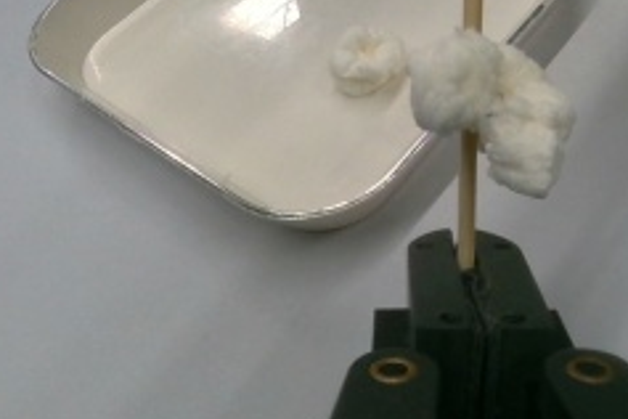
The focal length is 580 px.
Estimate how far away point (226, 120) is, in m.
0.19
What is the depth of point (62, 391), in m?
0.15
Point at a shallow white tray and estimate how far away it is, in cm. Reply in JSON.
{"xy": [186, 38], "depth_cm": 20.9}
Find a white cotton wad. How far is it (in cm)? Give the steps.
Pixel: (366, 59)
Edge pixels: (366, 27), (366, 94)
Apparent span = 94 − 27 = 67 px
Actual span ≈ 2.1 cm
Depth = focal length × actual span / apparent span = 580 × 2.1 / 67 = 18.2 cm
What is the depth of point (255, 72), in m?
0.20
